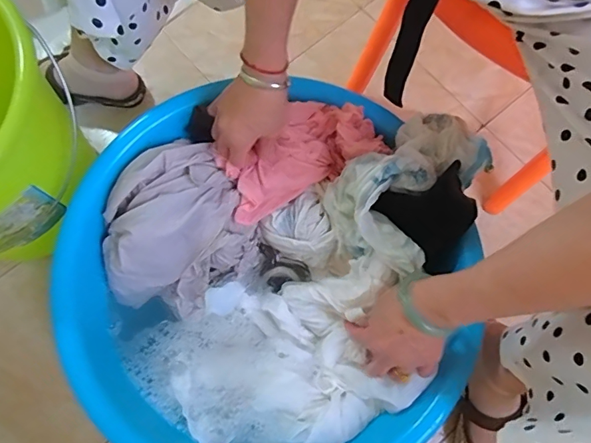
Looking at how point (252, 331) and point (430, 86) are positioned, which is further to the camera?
point (430, 86)

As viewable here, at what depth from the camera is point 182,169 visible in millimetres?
553

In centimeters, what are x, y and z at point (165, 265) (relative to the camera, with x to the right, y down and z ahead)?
(-16.2, 5.5, 55.4)

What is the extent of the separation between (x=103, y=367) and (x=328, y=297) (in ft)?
0.958

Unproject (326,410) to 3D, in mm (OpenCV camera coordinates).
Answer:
(36, 221, 532)

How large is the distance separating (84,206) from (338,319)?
1.134ft

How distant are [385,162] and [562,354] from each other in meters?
0.243

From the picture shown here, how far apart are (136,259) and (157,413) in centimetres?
19.3

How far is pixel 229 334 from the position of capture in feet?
1.892

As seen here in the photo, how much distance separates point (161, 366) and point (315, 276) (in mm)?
227

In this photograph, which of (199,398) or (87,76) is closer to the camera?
(199,398)

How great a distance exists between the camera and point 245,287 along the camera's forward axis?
585 millimetres

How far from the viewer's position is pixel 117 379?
1.806ft

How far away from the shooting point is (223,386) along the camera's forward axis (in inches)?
22.13

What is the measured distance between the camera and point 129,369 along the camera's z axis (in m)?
0.559

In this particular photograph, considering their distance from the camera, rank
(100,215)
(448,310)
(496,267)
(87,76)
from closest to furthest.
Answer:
(496,267)
(448,310)
(100,215)
(87,76)

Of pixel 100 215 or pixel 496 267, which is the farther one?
pixel 100 215

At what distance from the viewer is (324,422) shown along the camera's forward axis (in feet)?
1.717

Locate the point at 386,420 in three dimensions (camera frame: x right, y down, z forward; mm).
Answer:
(105, 232, 533)

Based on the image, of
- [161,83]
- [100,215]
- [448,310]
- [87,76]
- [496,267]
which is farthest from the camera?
[161,83]

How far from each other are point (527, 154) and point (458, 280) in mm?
465

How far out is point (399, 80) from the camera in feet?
1.796

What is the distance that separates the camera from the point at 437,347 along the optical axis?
457 mm
